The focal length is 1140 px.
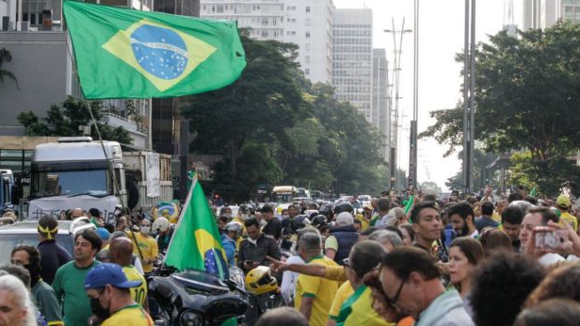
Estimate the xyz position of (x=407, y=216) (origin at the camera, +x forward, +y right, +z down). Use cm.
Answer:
(1587, 163, 74)

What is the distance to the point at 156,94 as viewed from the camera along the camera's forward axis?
13946 mm

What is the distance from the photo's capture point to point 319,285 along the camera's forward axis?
29.7ft

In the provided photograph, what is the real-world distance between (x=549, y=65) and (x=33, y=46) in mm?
25283

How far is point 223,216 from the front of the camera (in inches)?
809

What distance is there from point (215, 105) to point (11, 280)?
58236 mm

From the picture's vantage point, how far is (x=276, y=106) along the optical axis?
65.5 meters

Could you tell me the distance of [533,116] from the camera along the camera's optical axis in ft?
169

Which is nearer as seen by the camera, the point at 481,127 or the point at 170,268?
the point at 170,268

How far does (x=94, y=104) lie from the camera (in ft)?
157

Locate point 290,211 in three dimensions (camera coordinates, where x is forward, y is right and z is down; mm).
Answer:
(23329, 10, 989)

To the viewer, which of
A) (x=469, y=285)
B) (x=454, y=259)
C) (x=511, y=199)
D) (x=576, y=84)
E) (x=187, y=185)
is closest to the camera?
(x=469, y=285)

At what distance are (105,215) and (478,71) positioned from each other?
30155 mm

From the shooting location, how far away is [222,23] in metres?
14.9

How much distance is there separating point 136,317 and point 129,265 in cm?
272

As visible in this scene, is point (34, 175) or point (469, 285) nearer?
point (469, 285)

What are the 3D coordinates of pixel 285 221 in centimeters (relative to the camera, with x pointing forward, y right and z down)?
(2275, -8, 117)

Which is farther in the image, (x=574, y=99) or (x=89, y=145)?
(x=574, y=99)

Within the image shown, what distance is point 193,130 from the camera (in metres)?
66.6

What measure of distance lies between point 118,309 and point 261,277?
7546 millimetres

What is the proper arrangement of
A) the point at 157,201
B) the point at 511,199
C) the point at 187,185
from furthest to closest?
the point at 157,201 → the point at 187,185 → the point at 511,199

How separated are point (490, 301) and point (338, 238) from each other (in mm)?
8376

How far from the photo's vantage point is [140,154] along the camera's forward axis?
36035mm
